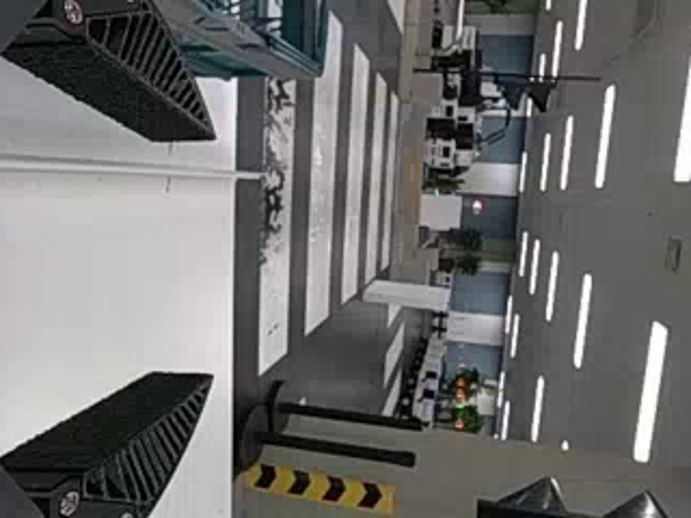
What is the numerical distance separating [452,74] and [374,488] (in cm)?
766.5

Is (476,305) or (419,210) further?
(476,305)

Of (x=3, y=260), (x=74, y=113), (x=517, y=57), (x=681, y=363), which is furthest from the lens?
(x=517, y=57)

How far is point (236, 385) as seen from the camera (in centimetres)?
235.2

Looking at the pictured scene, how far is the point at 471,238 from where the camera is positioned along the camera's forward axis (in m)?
14.041

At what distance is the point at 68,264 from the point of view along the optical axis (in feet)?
1.263

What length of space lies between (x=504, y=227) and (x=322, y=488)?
12540 millimetres

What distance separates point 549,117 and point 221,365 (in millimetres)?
10660

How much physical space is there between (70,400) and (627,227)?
5.285 m

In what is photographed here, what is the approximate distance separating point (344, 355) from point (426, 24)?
5320 mm

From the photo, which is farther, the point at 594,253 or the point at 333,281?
the point at 594,253

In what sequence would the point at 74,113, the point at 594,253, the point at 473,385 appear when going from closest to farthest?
1. the point at 74,113
2. the point at 594,253
3. the point at 473,385

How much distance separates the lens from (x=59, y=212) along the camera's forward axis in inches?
14.68

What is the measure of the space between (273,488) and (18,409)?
2.378 metres

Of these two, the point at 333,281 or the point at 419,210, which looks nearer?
the point at 333,281

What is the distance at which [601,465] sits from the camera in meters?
2.639

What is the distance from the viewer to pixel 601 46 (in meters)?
6.211

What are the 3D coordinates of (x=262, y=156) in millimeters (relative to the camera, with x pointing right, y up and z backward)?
(-416, 521, -2403)

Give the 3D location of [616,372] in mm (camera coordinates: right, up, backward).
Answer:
(2778, -1165, -4597)

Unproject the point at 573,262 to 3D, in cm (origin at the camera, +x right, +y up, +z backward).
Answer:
(345.6, -4.8, -685.9)

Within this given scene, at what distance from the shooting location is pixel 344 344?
174.83 inches

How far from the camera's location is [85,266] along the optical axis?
1.319ft

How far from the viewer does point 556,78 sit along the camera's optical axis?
579.3 cm
